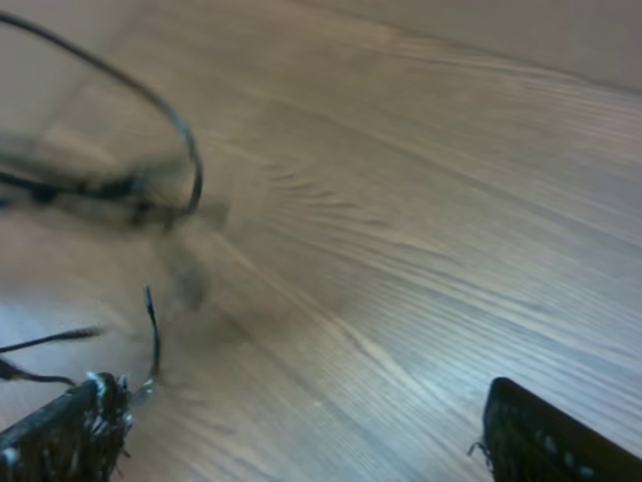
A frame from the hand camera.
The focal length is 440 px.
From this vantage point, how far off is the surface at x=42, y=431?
6.7 cm

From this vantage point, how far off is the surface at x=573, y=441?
6.6 cm

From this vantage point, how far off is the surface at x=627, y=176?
43.7 cm

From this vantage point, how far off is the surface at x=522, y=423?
7.9 cm

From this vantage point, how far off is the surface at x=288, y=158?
58.1 cm

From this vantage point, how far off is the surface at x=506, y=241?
45.1 cm

